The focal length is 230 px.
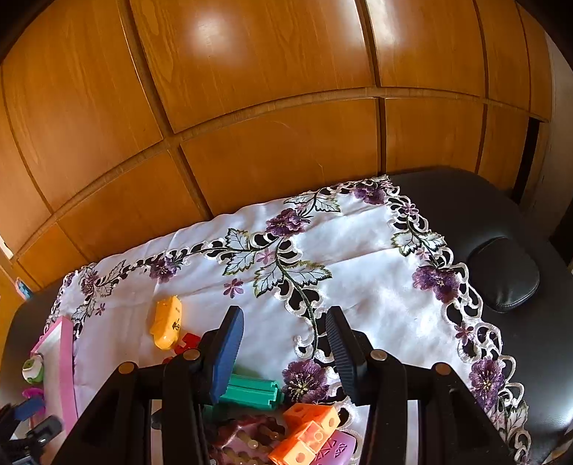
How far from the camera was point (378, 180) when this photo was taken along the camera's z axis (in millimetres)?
387

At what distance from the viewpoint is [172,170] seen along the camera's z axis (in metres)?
0.37

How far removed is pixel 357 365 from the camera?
0.238 feet

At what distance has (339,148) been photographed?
0.41 m

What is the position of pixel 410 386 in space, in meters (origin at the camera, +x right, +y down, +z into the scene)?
(0.048, 0.058, 0.062)

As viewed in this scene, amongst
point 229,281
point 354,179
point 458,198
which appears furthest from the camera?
point 354,179

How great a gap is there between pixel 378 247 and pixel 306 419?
0.22 metres

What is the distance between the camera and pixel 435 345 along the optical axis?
16.4 centimetres

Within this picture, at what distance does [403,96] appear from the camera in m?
0.35

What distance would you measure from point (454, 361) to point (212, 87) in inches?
18.88

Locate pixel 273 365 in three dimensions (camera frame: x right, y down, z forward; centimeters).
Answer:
(-1.2, 12.7, 19.0)

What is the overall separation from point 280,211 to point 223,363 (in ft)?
1.00

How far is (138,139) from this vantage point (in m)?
0.32

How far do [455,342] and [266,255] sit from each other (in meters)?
0.25

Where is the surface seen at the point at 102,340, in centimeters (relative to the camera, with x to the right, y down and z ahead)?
(-28.1, 15.6, 23.0)

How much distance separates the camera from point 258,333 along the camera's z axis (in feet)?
0.72

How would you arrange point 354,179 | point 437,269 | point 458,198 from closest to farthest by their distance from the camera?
point 437,269 → point 458,198 → point 354,179

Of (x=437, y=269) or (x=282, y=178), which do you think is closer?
(x=437, y=269)

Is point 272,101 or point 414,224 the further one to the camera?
point 272,101

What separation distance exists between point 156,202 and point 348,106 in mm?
411

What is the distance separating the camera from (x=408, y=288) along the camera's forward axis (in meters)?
0.22

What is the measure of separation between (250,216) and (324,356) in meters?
0.25

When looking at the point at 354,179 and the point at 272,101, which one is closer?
the point at 272,101
